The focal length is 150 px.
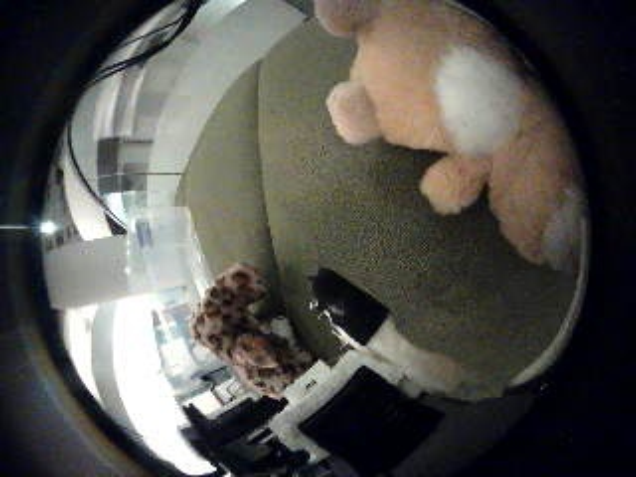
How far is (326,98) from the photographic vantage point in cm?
10.4

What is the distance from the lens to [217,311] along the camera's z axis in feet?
0.338

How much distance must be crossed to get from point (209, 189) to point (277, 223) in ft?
0.763

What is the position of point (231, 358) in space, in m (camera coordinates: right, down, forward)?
(-0.076, 0.112, 0.098)

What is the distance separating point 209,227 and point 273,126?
0.254 metres

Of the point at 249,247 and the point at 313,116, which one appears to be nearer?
the point at 313,116

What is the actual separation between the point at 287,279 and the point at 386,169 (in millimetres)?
139

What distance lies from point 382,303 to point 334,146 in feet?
0.419

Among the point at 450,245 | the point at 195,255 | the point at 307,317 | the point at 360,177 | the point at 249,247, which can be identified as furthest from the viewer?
the point at 195,255

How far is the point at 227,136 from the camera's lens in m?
0.212

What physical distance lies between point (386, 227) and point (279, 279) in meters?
0.128

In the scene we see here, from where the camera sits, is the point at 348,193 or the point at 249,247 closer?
the point at 348,193

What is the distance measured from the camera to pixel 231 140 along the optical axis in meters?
0.203

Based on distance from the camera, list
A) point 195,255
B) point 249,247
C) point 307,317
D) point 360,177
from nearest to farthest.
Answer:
point 360,177 < point 307,317 < point 249,247 < point 195,255

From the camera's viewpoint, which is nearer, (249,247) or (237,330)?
(237,330)

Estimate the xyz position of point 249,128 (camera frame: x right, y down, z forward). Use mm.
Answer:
(-93, -150, 171)

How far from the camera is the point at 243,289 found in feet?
0.390

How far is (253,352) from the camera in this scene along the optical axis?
0.264 feet

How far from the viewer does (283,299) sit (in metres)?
0.168

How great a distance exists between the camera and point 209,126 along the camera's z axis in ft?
0.911

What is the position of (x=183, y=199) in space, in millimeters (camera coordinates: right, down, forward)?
(-555, -148, 489)

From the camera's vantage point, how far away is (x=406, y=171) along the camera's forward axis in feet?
0.271

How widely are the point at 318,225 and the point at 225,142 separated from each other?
246 millimetres
